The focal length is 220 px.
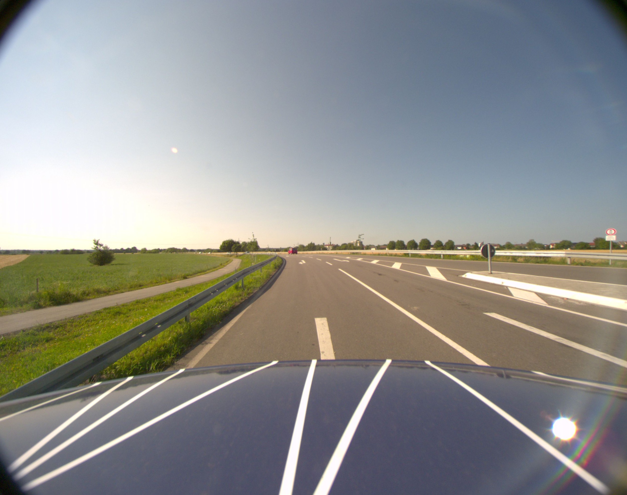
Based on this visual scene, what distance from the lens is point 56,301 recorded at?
10.5m

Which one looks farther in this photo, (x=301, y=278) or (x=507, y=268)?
(x=507, y=268)

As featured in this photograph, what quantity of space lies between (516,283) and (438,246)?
1476 inches

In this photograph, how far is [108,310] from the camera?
8773 mm

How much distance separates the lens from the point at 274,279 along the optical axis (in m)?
11.6

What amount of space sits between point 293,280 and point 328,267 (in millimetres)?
6005

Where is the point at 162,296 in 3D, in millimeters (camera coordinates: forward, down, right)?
(11999, 2527, -8315)

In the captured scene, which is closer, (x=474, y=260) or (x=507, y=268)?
(x=507, y=268)

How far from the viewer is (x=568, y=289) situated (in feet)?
20.9

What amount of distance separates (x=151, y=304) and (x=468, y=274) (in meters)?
15.5

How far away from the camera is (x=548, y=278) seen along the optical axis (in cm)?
910

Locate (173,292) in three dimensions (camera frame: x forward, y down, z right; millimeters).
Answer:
(13362, 2578, -8571)

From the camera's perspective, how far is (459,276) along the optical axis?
1047 cm

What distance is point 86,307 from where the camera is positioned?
998 centimetres

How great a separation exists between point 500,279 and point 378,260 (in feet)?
39.6

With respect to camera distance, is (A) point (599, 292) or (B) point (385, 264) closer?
(A) point (599, 292)

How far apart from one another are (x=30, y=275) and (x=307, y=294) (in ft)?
124

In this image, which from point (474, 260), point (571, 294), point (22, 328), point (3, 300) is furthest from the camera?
point (474, 260)

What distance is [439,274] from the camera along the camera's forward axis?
11058mm

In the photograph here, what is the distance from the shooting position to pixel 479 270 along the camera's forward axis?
40.1 ft

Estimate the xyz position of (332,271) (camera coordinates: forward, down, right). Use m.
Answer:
(13.82, 1.37, 1.11)

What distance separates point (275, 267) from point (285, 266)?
2.32 m

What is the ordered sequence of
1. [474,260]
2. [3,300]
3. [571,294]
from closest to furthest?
1. [571,294]
2. [3,300]
3. [474,260]
